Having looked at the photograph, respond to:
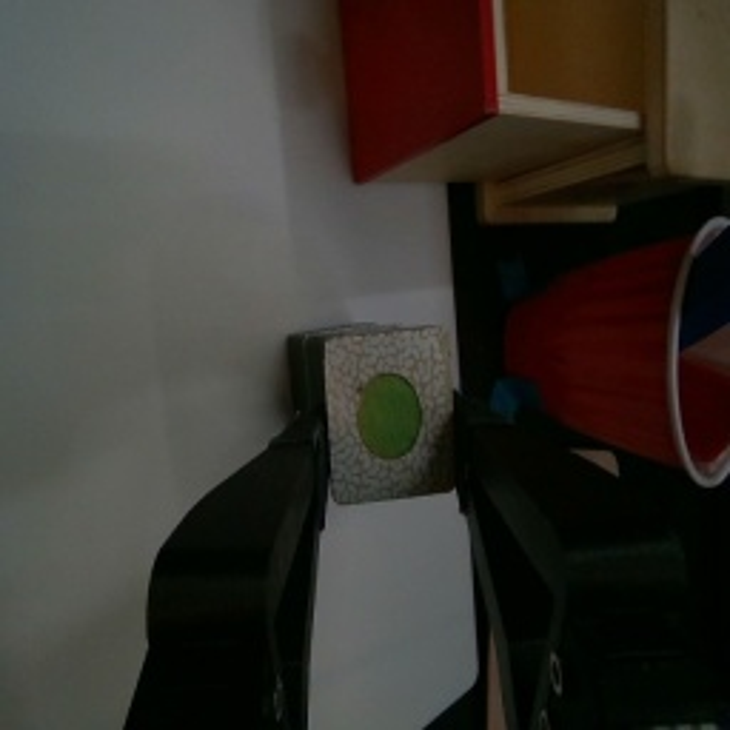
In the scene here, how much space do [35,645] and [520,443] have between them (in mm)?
181

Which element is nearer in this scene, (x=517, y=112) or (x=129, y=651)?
(x=517, y=112)

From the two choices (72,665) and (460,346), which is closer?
(72,665)

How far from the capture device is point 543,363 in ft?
0.90

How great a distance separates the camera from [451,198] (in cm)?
26.8

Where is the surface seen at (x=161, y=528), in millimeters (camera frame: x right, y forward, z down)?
(-86, 185, 51)

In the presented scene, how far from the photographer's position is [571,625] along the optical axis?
71 millimetres

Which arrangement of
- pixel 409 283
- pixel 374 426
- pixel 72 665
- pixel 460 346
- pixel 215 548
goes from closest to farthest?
1. pixel 215 548
2. pixel 374 426
3. pixel 72 665
4. pixel 409 283
5. pixel 460 346

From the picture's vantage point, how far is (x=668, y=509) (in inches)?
17.59

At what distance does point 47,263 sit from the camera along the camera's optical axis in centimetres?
16.0

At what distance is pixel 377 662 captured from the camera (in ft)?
0.82

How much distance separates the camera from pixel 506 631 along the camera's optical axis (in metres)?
0.10

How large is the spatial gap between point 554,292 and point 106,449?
246mm

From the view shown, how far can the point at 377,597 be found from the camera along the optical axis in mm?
249

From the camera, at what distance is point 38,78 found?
157 millimetres

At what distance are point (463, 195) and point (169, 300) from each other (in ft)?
0.58

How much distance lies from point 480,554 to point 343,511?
12.9 centimetres

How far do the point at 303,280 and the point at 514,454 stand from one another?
0.14 metres

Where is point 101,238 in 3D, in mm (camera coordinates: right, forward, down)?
(-102, 170, -37)

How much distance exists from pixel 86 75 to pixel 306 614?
16.6 cm

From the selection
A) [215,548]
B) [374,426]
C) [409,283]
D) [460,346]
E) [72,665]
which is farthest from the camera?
[460,346]

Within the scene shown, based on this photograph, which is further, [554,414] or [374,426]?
[554,414]

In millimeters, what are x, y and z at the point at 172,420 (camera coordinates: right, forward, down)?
(-82, 186, 17)
